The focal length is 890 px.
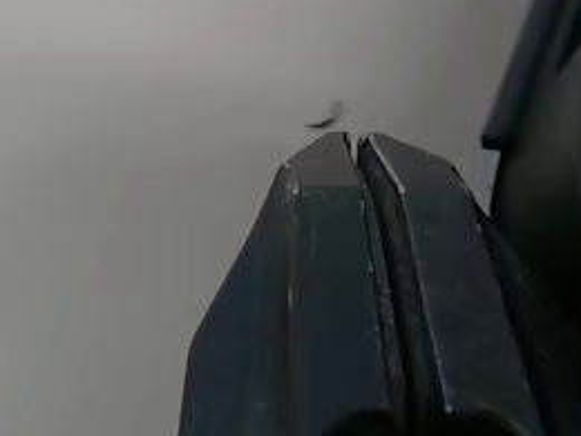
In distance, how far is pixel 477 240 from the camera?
73 millimetres

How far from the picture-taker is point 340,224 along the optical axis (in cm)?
7.2

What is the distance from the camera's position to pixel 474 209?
7.6 centimetres

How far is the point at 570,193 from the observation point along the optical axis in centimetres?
6.7

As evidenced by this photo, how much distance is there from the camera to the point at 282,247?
0.072m

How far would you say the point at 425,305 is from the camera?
2.63 inches

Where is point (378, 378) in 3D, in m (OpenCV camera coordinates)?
(0.006, 0.011, 0.062)

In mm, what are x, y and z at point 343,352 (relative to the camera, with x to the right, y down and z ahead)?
(4, 9, 63)

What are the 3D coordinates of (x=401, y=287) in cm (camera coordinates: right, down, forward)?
(0.9, 0.5, 6.9)

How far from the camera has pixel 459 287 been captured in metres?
0.068

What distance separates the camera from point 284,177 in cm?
7.9

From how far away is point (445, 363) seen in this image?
2.49 inches
